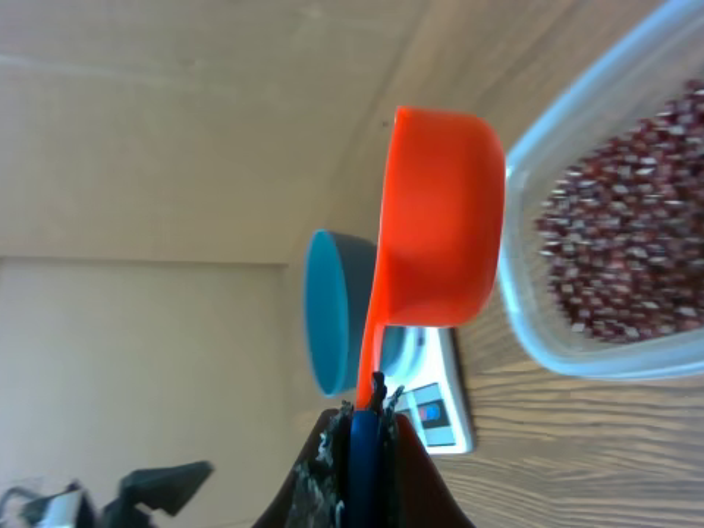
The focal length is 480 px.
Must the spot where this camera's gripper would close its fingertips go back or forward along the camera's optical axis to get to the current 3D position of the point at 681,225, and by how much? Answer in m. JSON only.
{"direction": "forward", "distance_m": 0.086}

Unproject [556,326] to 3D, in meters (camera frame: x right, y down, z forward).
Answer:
(0.101, 0.031, 0.228)

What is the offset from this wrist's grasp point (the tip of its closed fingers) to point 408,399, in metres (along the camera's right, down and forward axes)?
(0.053, 0.104, 0.389)

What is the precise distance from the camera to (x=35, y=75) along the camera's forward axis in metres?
0.555

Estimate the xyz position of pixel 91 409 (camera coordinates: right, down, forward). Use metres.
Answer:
(-0.585, 0.329, 1.101)

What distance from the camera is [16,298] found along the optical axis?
1.124 metres

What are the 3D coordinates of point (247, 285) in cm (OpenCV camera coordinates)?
(-27.5, 5.6, 127.8)

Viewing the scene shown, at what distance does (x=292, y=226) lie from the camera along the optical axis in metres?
1.035

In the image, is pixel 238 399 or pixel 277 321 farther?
pixel 277 321

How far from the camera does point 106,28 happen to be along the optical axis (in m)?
0.497

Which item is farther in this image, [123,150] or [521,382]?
[123,150]

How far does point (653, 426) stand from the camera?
24.0 centimetres

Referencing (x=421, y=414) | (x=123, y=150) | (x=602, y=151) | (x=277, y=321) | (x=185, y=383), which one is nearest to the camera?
(x=602, y=151)

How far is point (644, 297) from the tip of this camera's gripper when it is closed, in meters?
0.156

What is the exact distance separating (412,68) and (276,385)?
92.3cm

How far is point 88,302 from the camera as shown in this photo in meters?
1.159

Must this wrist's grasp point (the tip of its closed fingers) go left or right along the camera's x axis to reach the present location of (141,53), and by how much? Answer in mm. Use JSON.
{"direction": "left", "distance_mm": 236}

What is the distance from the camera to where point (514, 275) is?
0.239m

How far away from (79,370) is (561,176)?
3.857ft

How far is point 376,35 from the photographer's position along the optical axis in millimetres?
527

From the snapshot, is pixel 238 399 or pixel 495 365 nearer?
pixel 495 365

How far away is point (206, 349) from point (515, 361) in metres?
0.994

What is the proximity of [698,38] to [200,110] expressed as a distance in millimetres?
589

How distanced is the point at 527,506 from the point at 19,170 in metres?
0.827

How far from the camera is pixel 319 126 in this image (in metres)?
0.683

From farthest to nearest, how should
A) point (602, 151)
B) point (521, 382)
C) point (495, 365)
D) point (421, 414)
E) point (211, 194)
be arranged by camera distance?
point (211, 194), point (421, 414), point (495, 365), point (521, 382), point (602, 151)

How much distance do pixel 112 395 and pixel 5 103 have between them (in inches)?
28.73
